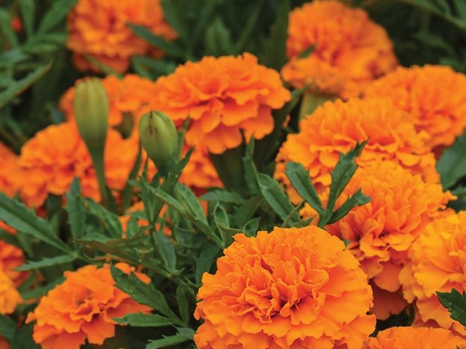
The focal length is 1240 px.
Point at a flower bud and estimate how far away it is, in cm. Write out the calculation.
Location: (92, 113)
Edge pixels: (88, 79), (96, 151)
Size in pixels = sqrt((96 - 88)^2 + (151 - 79)^2) = 72 px
Real size ≈ 2.6 cm
Distance = focal length * real size / size in pixels = 1240 * 2.6 / 72 = 44.8 cm
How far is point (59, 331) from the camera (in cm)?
40.0
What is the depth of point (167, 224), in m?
0.429
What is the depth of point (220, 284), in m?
0.342
